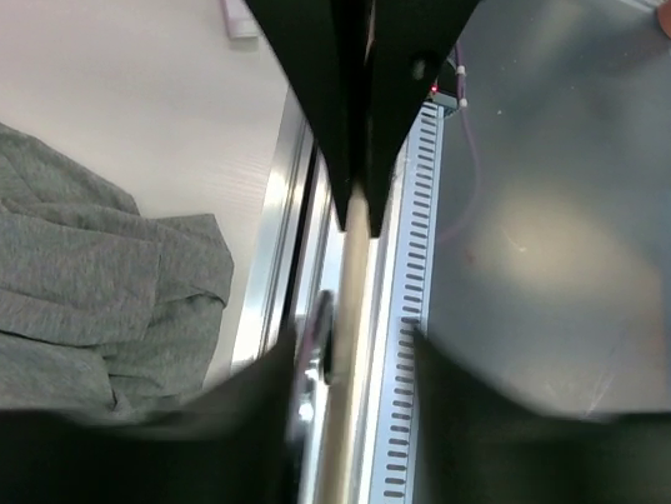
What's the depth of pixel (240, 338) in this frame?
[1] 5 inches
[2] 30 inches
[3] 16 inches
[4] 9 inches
3
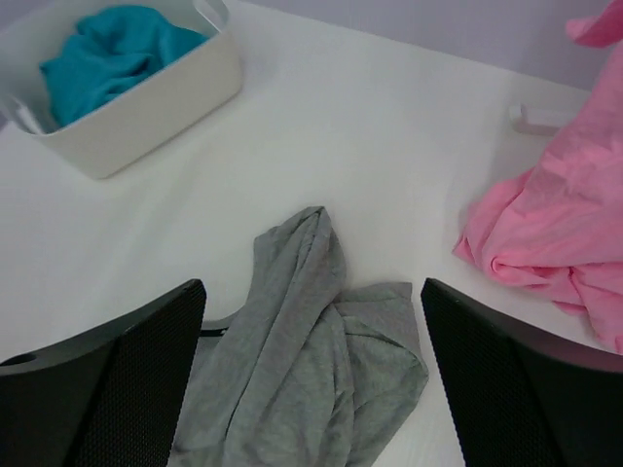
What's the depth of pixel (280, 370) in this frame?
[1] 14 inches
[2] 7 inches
1
